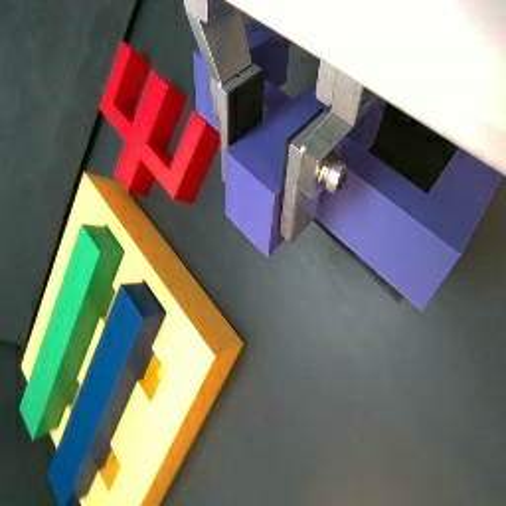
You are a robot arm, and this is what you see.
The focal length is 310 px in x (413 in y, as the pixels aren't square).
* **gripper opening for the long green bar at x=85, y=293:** 44 millimetres
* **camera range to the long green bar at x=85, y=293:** 309 millimetres
